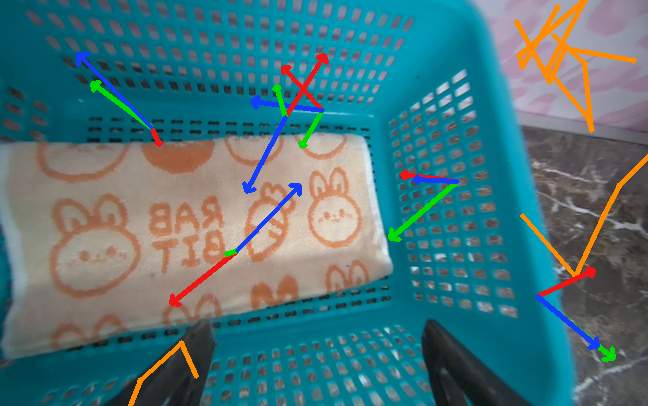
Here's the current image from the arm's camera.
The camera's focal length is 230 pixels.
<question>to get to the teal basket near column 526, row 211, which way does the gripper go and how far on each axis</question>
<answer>13.0 cm right, 2.2 cm up, 5.8 cm forward</answer>
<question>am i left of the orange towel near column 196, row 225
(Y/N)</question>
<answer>N</answer>
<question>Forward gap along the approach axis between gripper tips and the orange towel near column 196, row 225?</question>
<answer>8.5 cm</answer>
